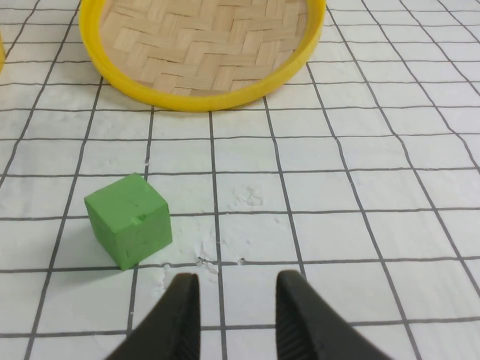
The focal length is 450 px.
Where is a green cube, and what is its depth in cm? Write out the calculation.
Position in the image: (127, 208)
Edge pixels: (110, 184), (151, 254)
Size in pixels = sqrt((151 - 110)**2 + (254 - 184)**2) = 81 px
Real size ~ 4.6 cm
Distance = focal length * real size / size in pixels = 450 * 4.6 / 81 = 25.6 cm
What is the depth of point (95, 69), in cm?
42.0
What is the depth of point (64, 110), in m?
0.37
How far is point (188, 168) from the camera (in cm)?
32.3
